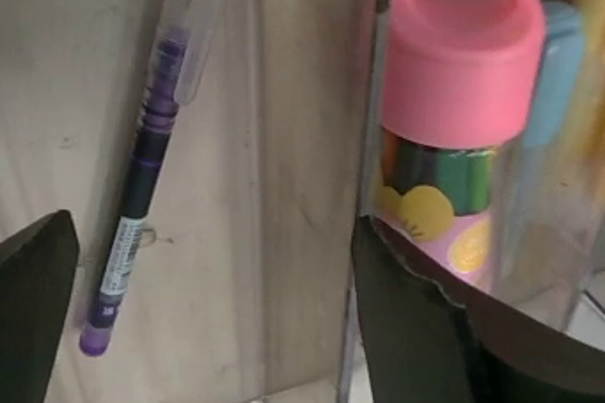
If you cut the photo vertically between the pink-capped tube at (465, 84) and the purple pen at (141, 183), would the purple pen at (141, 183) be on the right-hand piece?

no

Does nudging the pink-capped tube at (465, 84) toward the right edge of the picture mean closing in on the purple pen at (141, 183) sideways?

no

